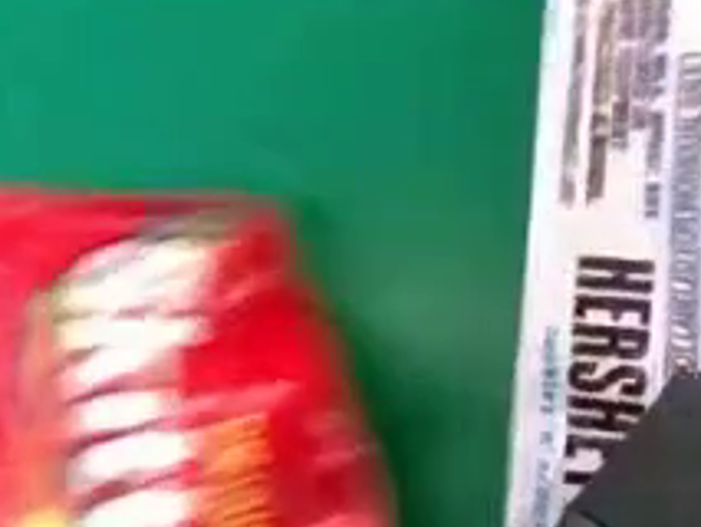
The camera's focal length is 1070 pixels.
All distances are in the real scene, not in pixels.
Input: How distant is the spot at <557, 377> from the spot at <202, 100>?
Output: 2.3 inches
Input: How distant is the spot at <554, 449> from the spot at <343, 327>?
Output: 1.3 inches
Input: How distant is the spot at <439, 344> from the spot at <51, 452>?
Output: 1.8 inches
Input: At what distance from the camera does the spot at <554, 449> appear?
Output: 4.4 inches
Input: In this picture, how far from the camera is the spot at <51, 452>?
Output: 5.3 inches
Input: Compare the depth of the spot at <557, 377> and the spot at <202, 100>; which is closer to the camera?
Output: The spot at <557, 377>
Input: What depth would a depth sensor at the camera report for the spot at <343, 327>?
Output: 5.3 inches
